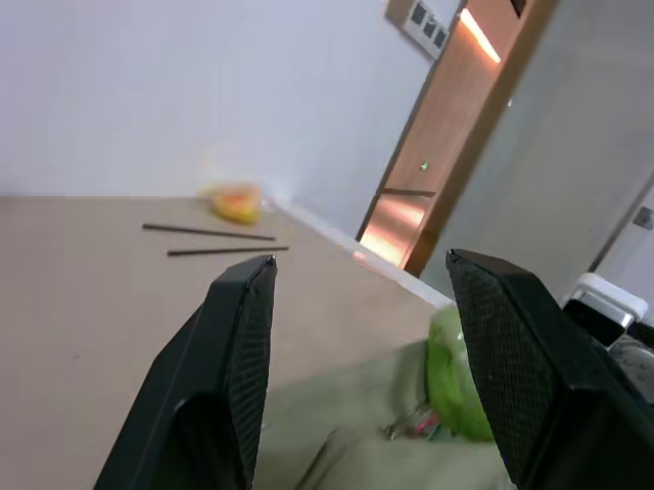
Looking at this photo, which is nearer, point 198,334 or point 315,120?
point 198,334

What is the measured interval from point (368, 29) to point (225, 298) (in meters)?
0.908

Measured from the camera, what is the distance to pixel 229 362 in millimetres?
62

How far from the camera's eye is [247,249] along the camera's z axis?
62.8 cm

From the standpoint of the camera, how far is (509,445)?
0.236 feet

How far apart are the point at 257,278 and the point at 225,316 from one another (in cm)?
1.5

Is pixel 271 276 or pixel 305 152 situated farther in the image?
pixel 305 152

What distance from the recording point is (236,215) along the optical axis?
2.293 ft

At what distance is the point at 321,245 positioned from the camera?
2.547ft

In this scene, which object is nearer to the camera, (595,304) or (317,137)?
(595,304)

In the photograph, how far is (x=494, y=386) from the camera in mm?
78

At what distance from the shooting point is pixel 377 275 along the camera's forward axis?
748 mm

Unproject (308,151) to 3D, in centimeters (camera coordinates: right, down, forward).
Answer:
(-4.3, -20.9, 88.7)

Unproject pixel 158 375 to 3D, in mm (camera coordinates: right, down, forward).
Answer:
(-27, 20, 63)

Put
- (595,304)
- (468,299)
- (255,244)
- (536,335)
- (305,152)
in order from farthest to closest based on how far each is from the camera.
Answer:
(305,152) > (255,244) > (595,304) > (468,299) > (536,335)

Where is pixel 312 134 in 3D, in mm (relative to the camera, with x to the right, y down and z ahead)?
(-34, -243, 869)

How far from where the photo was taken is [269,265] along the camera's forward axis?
0.313 feet

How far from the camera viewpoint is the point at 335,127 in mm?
912

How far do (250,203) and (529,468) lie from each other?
675 millimetres

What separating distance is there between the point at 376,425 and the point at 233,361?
28.6cm

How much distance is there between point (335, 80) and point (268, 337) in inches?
33.29

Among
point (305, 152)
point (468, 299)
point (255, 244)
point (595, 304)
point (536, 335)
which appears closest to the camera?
point (536, 335)

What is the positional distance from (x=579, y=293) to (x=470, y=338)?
0.241m
